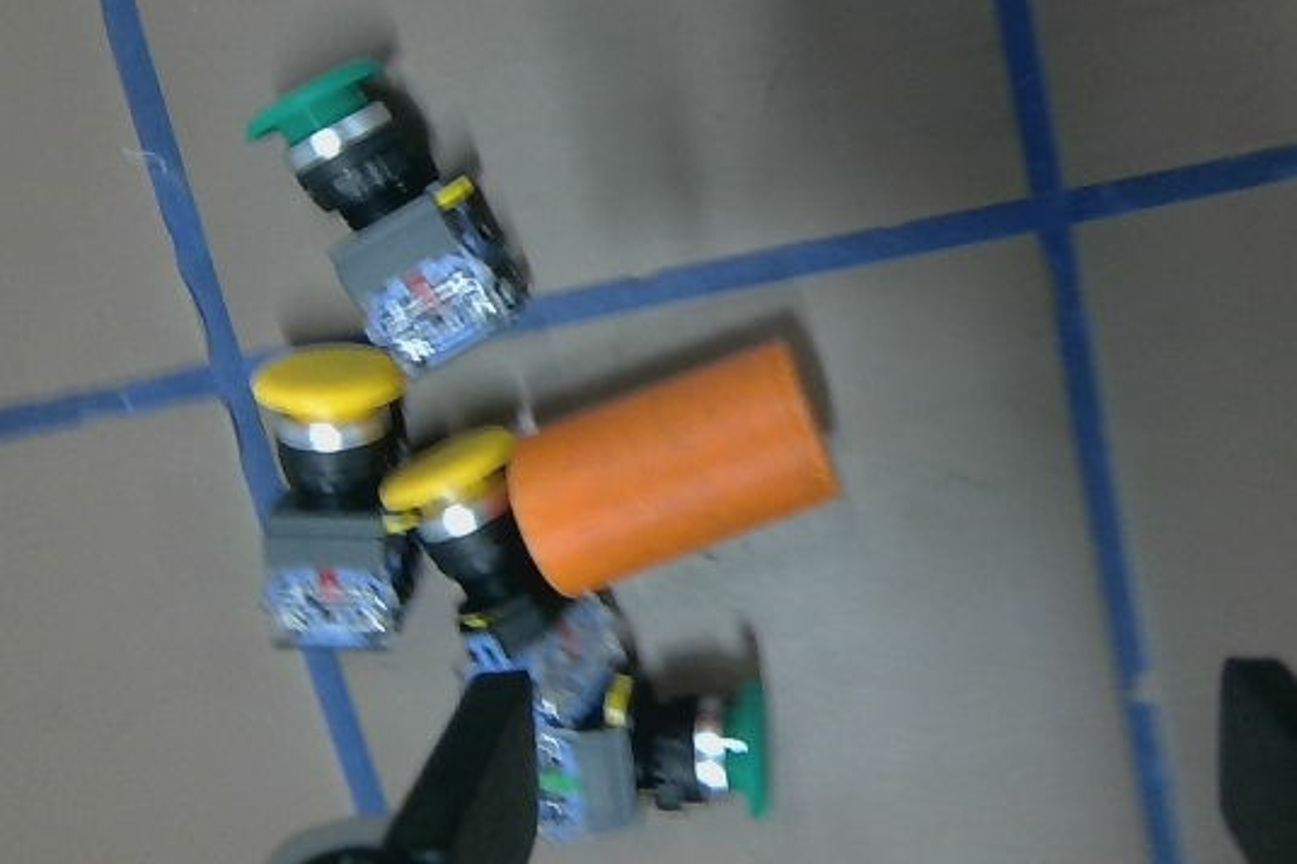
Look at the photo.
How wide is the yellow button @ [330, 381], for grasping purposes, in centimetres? approximately 2.0 centimetres
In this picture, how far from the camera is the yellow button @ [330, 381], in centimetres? approximately 29.4 centimetres
